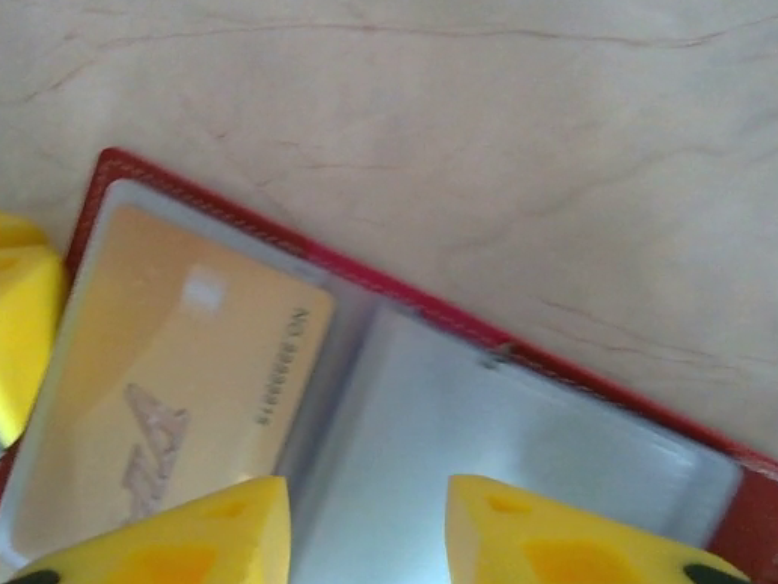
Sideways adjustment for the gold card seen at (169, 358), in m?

left 0.041 metres

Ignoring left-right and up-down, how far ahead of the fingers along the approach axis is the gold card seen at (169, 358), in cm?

3.8 centimetres

